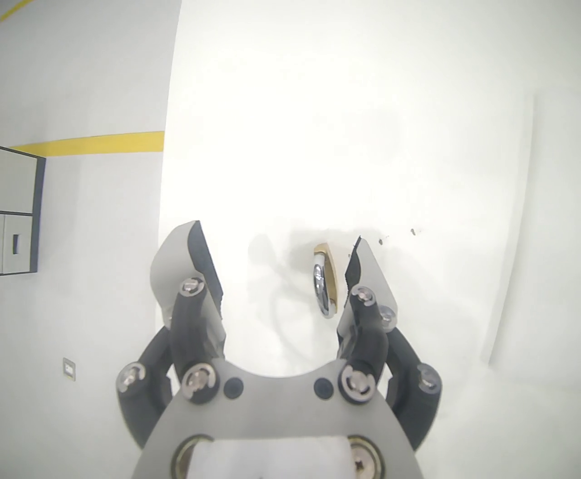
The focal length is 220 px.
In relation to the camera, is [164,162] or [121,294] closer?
[164,162]

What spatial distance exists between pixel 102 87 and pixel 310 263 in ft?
5.627

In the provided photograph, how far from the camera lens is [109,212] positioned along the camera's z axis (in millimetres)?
1112

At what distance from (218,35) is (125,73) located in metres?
1.441

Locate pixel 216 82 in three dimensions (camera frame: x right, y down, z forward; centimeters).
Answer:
(-5.9, -14.1, 18.8)

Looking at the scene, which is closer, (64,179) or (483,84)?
(483,84)

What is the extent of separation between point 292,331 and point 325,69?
0.212 m

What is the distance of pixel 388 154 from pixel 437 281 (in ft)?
0.321

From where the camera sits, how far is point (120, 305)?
43.61 inches

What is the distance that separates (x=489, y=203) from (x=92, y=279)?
1.598m

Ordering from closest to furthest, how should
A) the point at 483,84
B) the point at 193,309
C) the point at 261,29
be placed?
1. the point at 193,309
2. the point at 483,84
3. the point at 261,29

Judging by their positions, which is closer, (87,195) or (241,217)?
(241,217)

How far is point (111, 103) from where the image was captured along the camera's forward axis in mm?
1139

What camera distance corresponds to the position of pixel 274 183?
0.179 m

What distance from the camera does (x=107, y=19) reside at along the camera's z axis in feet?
3.883

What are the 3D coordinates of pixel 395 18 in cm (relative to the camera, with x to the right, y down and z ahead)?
(8.7, -16.9, 15.1)

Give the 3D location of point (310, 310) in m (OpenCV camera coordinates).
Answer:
(0.023, 0.057, 0.175)

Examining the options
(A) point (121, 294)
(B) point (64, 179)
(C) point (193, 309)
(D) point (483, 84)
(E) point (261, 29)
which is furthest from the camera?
(B) point (64, 179)

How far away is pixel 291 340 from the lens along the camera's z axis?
0.589 ft

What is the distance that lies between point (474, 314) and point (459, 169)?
10.2 centimetres

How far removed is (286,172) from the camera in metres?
0.176

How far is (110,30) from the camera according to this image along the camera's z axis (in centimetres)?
117.3

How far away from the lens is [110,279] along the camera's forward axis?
1.118 meters
